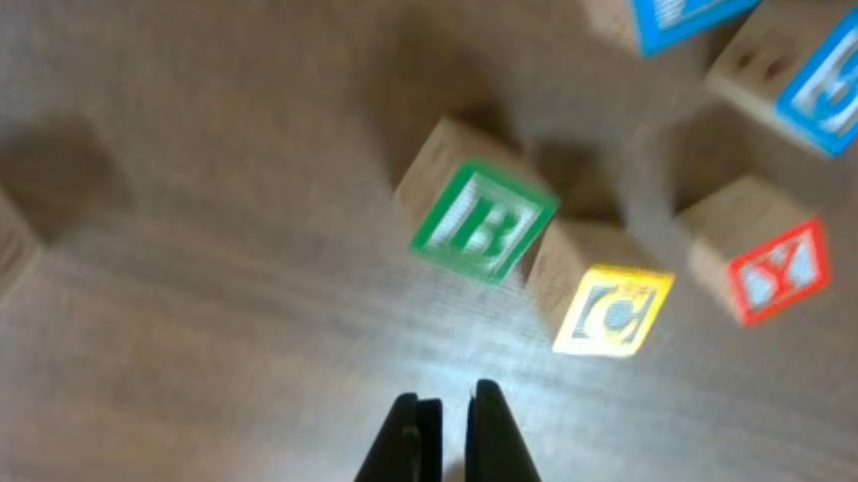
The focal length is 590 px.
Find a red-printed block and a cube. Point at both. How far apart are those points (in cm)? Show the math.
Red-printed block: pixel (777, 276), depth ≈ 18.0 cm
Cube: pixel (813, 69), depth ≈ 14.7 cm
Gap across the image ≈ 5.7 cm
Depth gap = 18.0 - 14.7 = 3.3 cm
Distance = √(gap across the image² + depth gap²) = √(5.7² + 3.3²) = 6.6 cm
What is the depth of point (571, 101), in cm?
17.4
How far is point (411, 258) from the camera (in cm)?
19.1
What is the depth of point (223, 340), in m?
0.194
